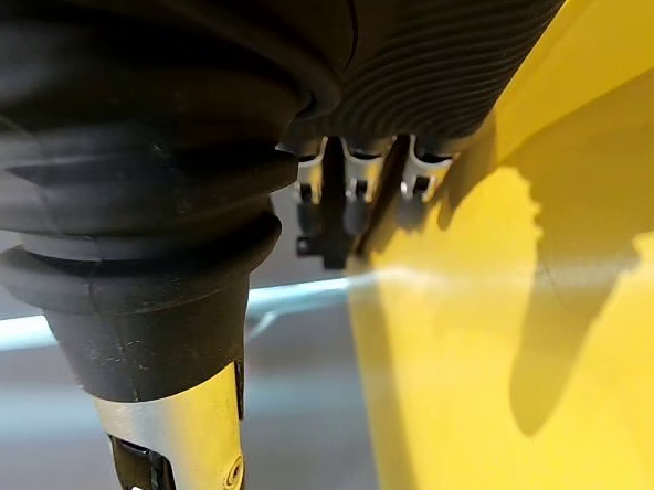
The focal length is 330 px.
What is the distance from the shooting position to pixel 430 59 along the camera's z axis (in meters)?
0.069

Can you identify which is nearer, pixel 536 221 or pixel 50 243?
pixel 50 243

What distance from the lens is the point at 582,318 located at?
0.336ft

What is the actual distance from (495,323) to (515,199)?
0.173 ft

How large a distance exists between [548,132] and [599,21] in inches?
1.21

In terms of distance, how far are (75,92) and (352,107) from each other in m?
0.060

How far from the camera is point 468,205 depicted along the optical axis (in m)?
0.158

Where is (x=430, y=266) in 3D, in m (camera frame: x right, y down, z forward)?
(0.061, 0.013, 0.198)

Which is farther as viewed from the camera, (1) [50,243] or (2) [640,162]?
(2) [640,162]

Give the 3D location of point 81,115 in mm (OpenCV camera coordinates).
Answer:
(-29, -15, 39)

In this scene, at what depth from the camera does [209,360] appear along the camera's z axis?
6.8 centimetres

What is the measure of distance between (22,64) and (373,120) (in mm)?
71

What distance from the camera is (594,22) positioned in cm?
9.6

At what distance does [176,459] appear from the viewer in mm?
74

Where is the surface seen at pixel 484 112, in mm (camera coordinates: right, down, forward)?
(41, -34, 90)

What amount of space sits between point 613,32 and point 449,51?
5.9 centimetres

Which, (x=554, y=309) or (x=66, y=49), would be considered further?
(x=554, y=309)

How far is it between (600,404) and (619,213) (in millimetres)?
55

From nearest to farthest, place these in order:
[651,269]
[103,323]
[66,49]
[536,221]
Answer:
1. [66,49]
2. [103,323]
3. [651,269]
4. [536,221]

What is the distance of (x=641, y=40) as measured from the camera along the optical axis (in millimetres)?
84

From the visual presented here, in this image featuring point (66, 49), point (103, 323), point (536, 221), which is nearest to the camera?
point (66, 49)

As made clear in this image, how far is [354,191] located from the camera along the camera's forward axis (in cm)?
15.5

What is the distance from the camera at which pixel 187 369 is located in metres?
0.066
